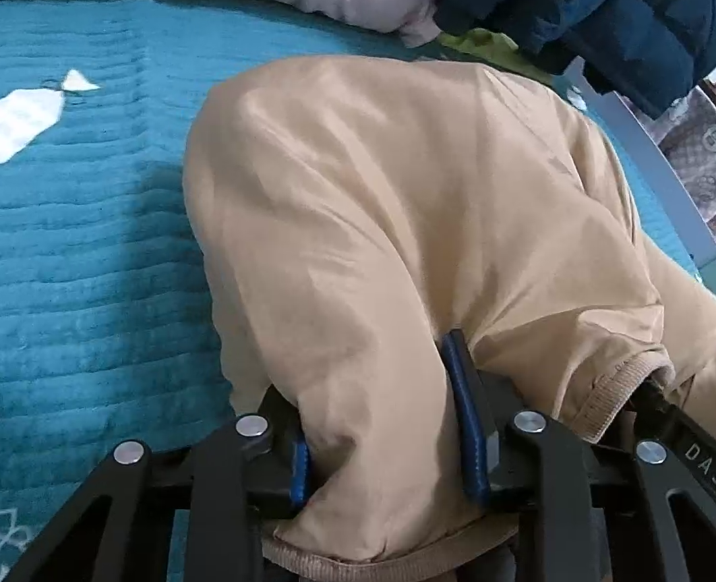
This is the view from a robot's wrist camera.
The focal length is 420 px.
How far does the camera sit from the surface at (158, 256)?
That's 9.0 in.
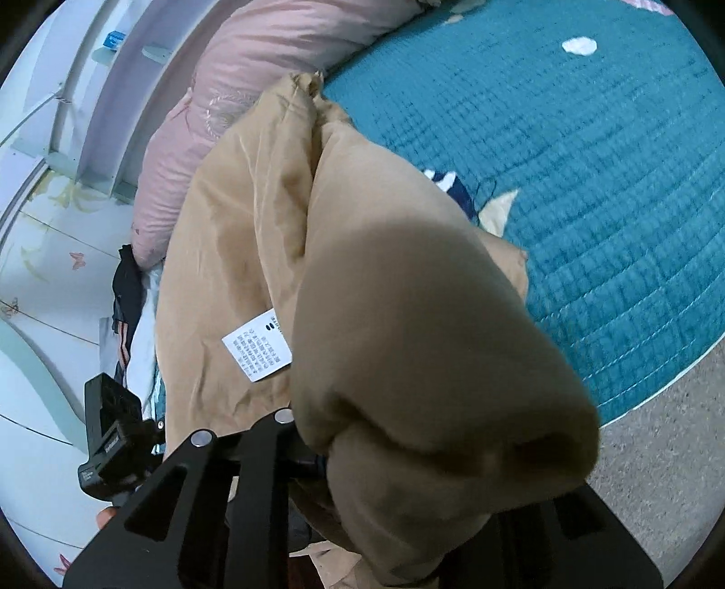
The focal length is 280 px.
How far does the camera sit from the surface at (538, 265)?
That's 5.1 in.
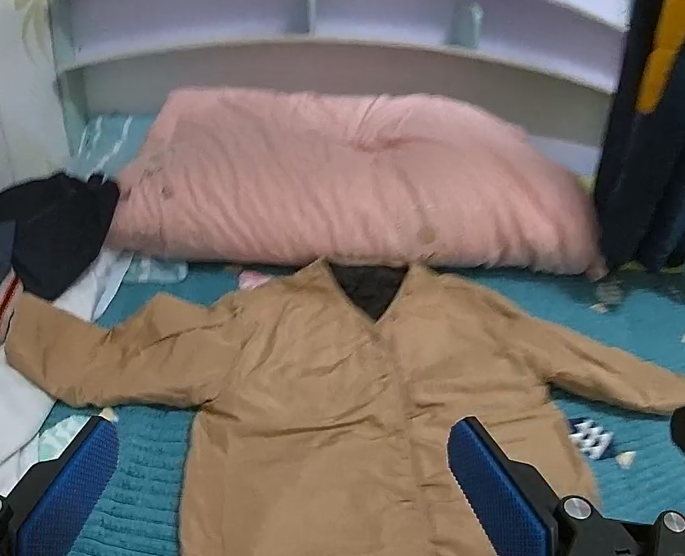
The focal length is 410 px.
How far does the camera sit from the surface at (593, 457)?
That's 17.8 in.
